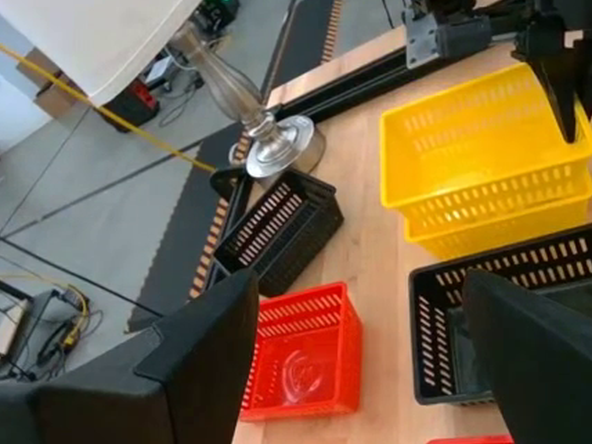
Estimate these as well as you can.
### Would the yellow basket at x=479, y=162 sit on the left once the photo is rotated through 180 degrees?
Yes

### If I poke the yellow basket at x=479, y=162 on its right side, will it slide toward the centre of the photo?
Yes

